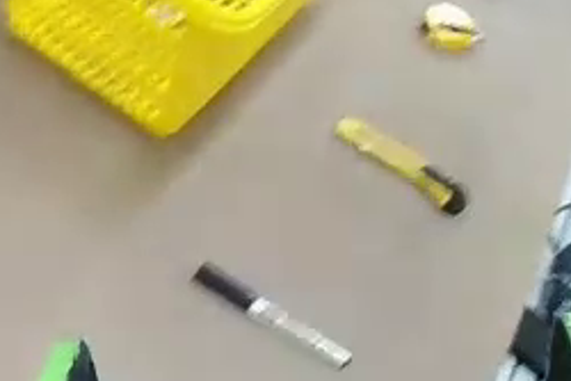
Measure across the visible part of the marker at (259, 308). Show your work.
Physical size ≈ 13.7 cm
Edge pixels: (197, 269), (346, 364)
Size in pixels = sqrt((346 - 197)^2 + (364 - 269)^2) = 177 px
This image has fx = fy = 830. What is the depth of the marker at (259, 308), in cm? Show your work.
Distance = focal length * physical size / size in pixels = 830 * 13.7 / 177 = 64.2 cm
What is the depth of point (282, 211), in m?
0.701
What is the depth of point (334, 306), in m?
0.651
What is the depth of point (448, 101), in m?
0.870
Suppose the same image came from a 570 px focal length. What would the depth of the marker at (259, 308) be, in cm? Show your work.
Distance = focal length * physical size / size in pixels = 570 * 13.7 / 177 = 44.1 cm
